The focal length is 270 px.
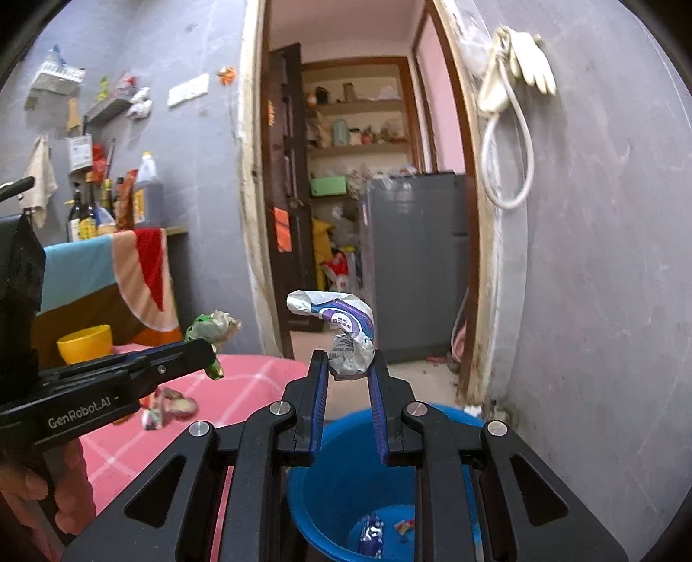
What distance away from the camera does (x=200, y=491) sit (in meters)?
0.04

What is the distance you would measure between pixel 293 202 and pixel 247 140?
80.7 centimetres

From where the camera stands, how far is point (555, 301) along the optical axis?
21.36 inches

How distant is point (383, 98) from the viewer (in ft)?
5.47

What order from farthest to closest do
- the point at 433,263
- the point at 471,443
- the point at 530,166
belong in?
the point at 433,263 > the point at 530,166 > the point at 471,443

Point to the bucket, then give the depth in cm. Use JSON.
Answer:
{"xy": [329, 458], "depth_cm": 32.6}

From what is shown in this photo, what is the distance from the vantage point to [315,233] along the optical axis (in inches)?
64.18

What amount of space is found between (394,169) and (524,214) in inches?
55.95

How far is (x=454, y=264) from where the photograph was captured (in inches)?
43.26

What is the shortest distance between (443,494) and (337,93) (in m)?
2.33

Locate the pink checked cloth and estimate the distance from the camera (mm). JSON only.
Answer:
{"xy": [242, 389], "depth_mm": 300}

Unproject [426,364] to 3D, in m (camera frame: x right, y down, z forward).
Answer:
(0.400, 0.368, 1.202)

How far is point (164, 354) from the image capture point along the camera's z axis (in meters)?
0.12

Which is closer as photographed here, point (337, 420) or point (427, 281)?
point (337, 420)

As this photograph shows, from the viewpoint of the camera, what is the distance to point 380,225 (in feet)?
3.48

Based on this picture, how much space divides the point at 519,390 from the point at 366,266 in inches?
36.78

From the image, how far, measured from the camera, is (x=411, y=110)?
5.369ft

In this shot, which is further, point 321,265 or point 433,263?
point 321,265

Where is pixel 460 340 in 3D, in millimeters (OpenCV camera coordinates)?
(525, 237, 1100)
